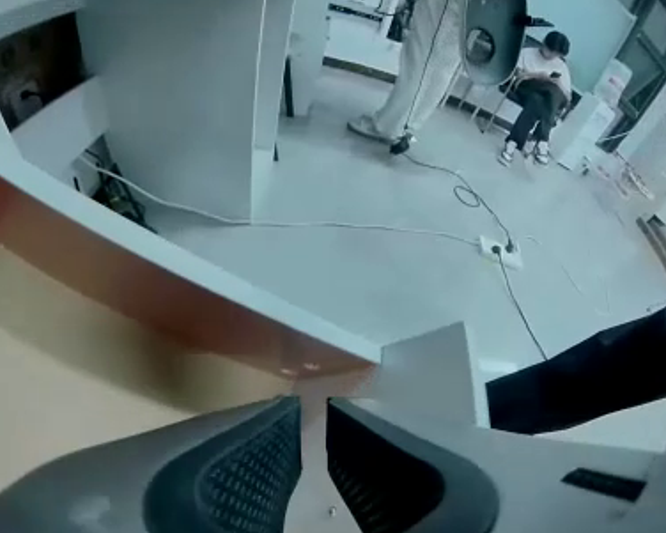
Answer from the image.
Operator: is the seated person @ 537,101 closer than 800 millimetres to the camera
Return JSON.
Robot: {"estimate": false}
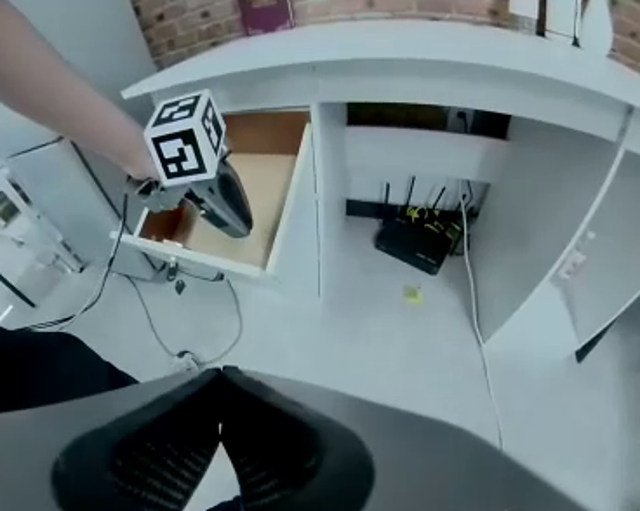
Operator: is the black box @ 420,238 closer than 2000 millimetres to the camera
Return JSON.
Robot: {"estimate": true}
